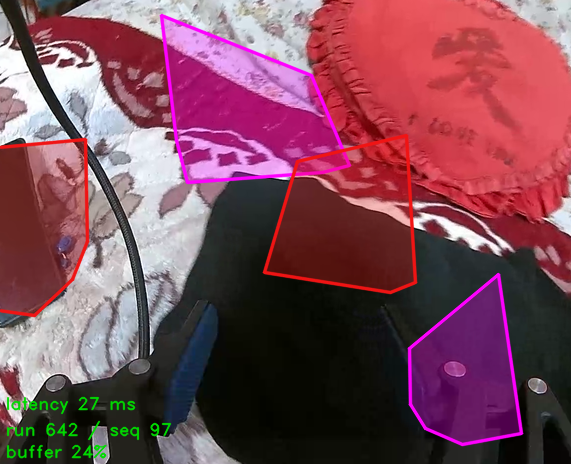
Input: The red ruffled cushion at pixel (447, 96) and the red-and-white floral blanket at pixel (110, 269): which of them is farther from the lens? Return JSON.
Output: {"result": "red ruffled cushion"}
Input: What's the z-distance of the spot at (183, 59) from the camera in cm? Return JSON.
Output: {"result_cm": 34.4}
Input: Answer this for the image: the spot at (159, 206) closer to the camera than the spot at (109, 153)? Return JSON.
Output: {"result": true}
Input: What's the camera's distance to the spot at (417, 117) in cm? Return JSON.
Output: {"result_cm": 28.2}
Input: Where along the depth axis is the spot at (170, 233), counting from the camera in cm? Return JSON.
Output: {"result_cm": 22.0}
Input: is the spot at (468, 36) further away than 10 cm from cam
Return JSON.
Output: {"result": true}
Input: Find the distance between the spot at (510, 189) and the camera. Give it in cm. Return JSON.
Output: {"result_cm": 29.0}
